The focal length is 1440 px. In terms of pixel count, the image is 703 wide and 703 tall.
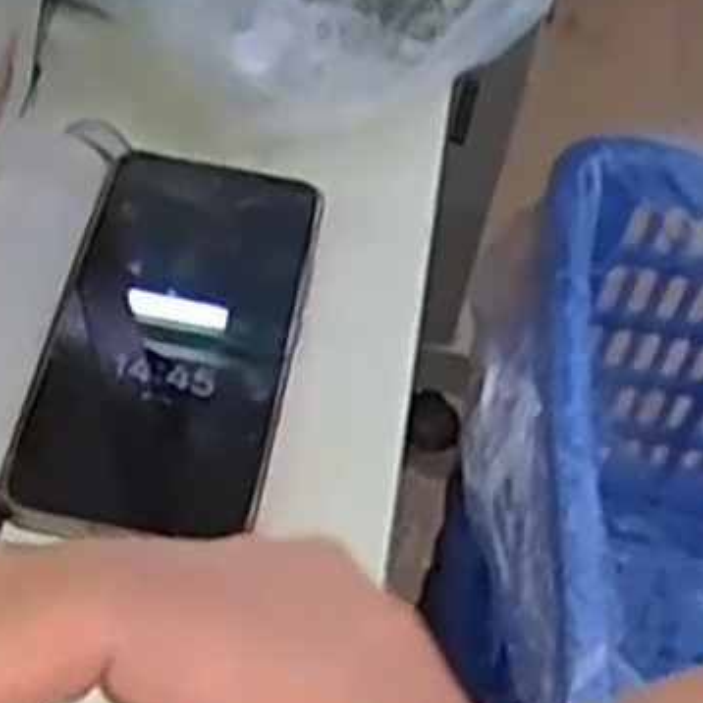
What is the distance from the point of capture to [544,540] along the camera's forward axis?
2.205 feet

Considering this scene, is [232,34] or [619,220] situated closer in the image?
[232,34]

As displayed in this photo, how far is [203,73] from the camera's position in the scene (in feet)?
1.708

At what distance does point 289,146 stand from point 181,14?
0.205ft

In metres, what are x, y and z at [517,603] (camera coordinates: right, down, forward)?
(0.075, 0.115, 0.666)

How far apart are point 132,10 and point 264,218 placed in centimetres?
9.1

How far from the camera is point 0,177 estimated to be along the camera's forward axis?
49.5 cm

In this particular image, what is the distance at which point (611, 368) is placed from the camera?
3.252 ft

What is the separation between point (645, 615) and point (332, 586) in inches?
30.94

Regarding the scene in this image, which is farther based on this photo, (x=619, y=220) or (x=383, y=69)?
(x=619, y=220)

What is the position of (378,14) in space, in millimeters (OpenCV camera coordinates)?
(10, -132, 574)

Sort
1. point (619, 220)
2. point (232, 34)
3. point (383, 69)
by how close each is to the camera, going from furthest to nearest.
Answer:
point (619, 220)
point (383, 69)
point (232, 34)

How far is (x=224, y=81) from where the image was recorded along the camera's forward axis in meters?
0.516

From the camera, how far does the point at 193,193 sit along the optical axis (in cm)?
52.6

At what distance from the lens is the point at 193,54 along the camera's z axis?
20.41 inches

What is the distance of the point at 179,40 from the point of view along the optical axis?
518 mm

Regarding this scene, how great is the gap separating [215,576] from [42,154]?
339 mm

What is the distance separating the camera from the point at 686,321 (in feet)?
3.205

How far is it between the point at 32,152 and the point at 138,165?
3.9 centimetres

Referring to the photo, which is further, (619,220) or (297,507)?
(619,220)

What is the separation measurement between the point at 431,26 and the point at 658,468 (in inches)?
20.50

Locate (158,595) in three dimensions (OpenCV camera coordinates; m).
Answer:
(-0.026, 0.033, 0.194)

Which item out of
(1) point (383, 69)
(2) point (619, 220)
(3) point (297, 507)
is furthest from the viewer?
(2) point (619, 220)
